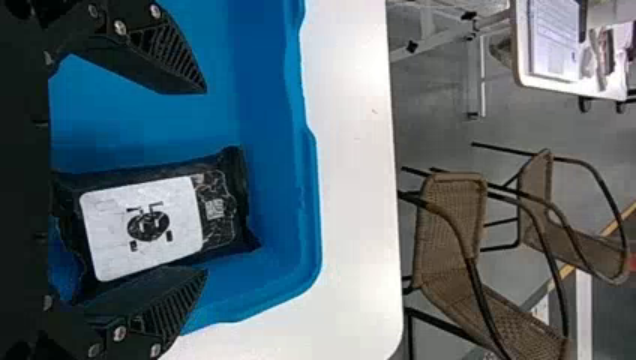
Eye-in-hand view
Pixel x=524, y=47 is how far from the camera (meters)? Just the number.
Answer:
0.80
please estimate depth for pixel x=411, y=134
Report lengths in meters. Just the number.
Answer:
1.65
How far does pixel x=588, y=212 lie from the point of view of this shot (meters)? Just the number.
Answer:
4.05
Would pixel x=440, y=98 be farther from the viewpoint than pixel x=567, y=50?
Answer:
yes
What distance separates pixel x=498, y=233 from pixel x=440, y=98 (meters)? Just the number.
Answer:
1.11
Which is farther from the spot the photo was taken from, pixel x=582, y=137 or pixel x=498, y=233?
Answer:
pixel x=582, y=137
